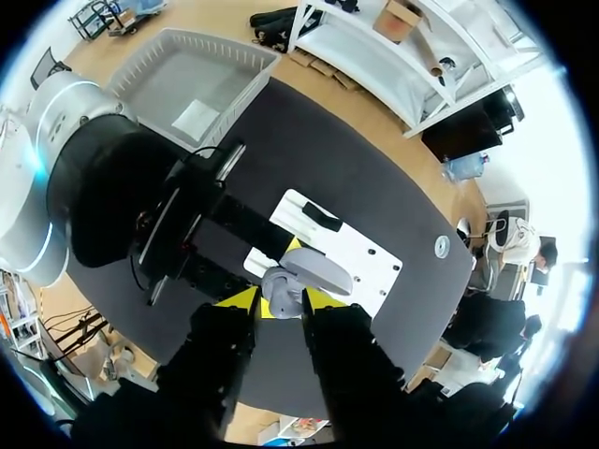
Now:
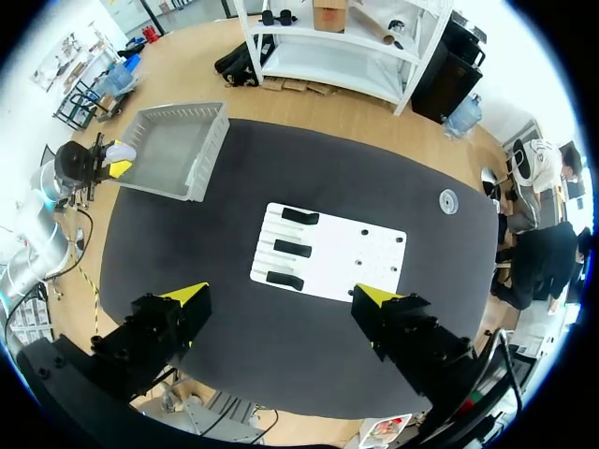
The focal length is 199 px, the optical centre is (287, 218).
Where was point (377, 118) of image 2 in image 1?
[387, 132]
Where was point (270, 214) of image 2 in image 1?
[289, 203]
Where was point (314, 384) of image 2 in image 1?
[275, 383]
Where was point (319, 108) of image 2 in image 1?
[337, 99]
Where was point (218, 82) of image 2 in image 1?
[247, 35]
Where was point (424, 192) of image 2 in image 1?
[428, 231]
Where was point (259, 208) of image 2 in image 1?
[276, 190]
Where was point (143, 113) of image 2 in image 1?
[170, 33]
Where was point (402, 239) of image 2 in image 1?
[398, 268]
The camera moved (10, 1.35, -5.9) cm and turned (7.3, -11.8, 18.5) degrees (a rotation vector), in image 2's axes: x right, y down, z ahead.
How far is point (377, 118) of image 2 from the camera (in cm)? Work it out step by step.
Match in image 1: (387, 132)
Lens distortion: too large to triangulate
Depth ~ 123.6 cm
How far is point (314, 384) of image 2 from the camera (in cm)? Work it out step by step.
Match in image 1: (275, 383)
Lens distortion: too large to triangulate
Depth ~ 32.3 cm
